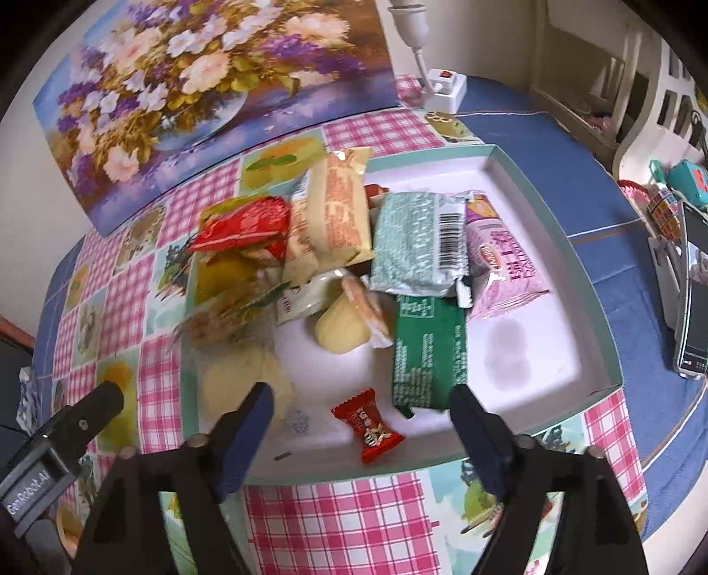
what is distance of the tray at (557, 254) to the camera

The camera is 0.163 meters from the tray at (557, 254).

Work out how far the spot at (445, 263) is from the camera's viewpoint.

I'd say 0.133 meters.

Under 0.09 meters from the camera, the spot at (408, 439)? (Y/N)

N

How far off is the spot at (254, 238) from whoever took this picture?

Roughly 0.142 meters from the viewpoint.

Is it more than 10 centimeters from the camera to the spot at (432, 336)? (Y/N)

Y

